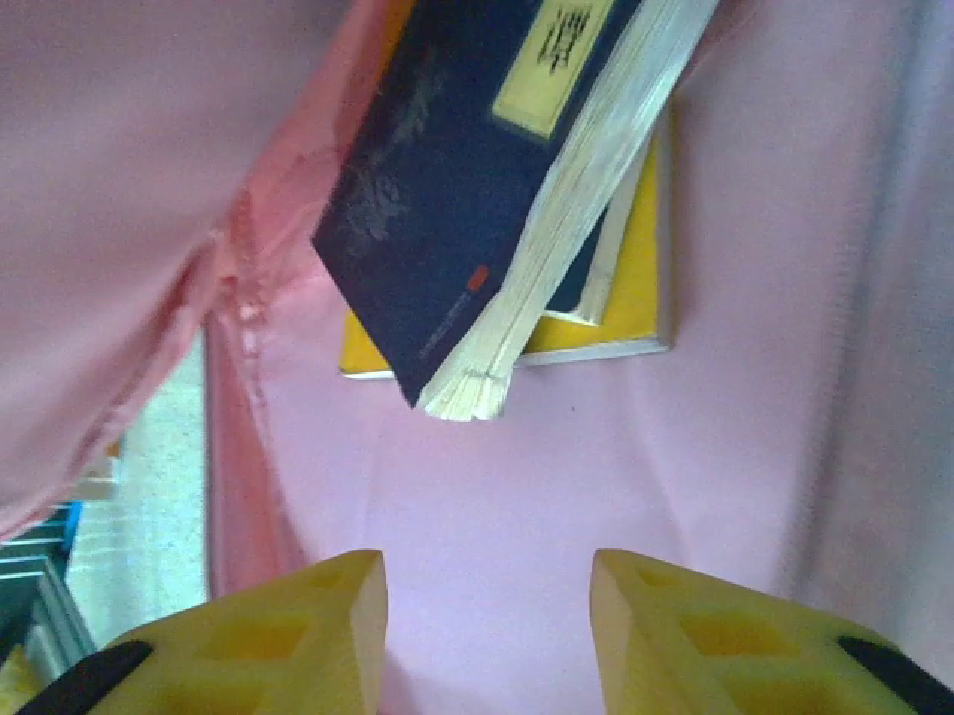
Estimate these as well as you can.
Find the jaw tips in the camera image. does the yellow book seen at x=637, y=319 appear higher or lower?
The yellow book seen at x=637, y=319 is higher in the camera image.
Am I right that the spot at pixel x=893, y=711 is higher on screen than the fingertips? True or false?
False.
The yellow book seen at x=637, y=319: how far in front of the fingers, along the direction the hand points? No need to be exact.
Something like 8 cm.
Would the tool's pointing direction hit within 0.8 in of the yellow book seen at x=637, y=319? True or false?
False.
